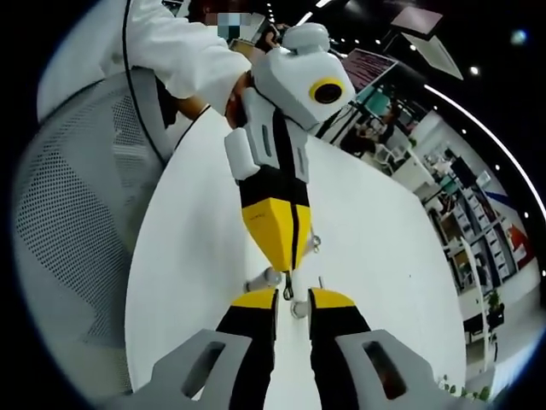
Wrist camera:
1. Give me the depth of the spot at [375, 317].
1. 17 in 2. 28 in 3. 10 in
3
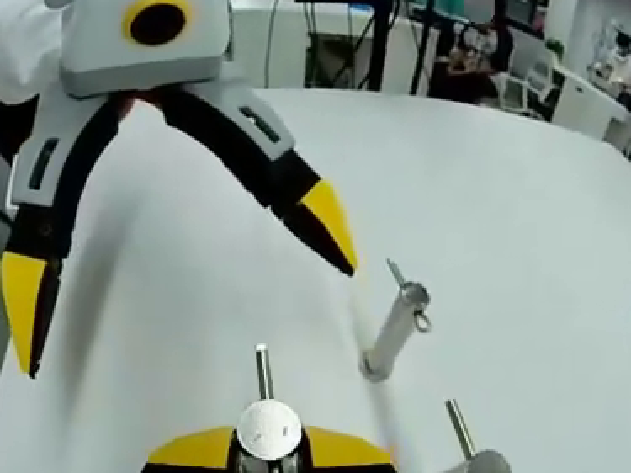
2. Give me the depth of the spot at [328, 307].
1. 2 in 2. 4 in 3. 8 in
3
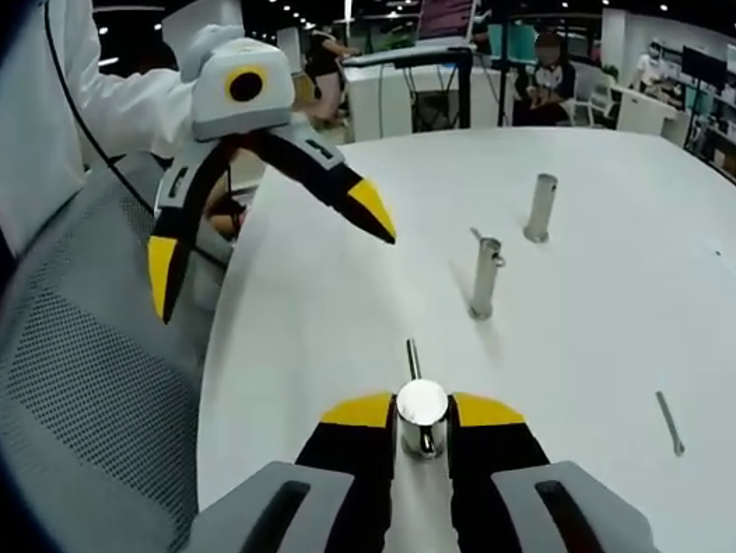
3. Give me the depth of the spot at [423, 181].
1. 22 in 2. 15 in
2
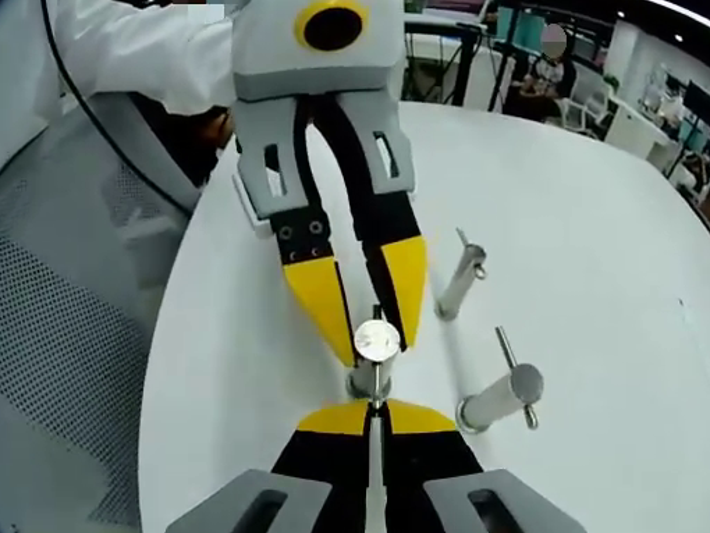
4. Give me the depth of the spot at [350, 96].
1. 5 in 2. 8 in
1
